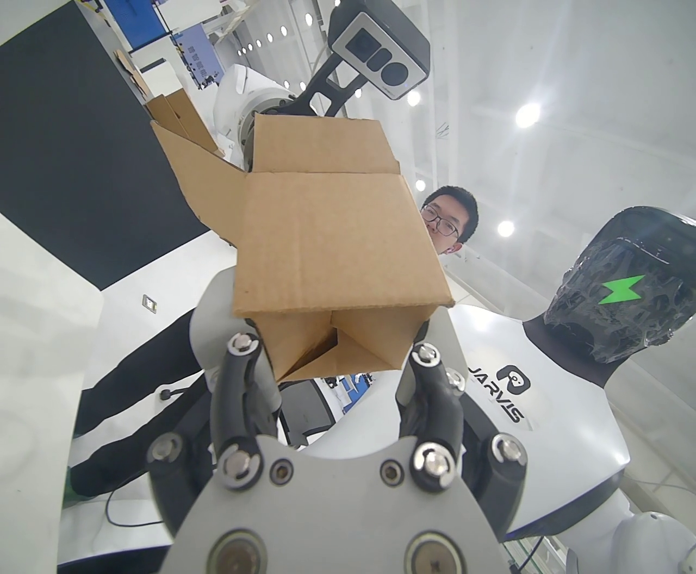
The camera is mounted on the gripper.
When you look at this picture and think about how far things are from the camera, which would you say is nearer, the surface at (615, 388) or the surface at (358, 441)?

the surface at (358, 441)

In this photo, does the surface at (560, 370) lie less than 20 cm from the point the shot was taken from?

no

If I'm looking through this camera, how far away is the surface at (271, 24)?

557.9 cm

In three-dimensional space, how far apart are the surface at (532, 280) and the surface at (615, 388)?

198.7 cm

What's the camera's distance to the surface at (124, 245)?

91.4 cm

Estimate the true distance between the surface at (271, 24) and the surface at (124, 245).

761.4 cm

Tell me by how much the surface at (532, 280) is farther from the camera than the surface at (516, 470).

389.3 cm

